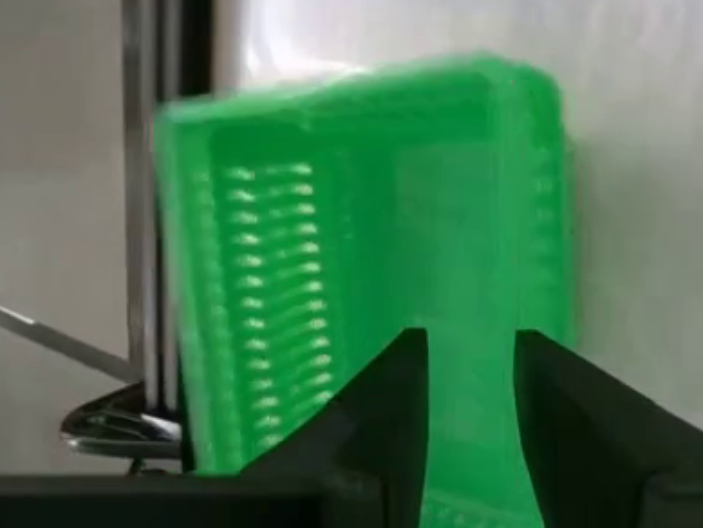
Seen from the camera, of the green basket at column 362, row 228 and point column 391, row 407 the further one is the green basket at column 362, row 228.
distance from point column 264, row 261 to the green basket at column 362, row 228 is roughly 0.038 m
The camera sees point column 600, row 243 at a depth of 0.185 m.
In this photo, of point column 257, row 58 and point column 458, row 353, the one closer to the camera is point column 458, row 353.
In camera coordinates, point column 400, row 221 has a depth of 0.202 m.
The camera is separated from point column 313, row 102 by 0.157 m.
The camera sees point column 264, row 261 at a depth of 0.190 m.
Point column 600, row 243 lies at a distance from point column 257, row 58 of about 0.156 m.
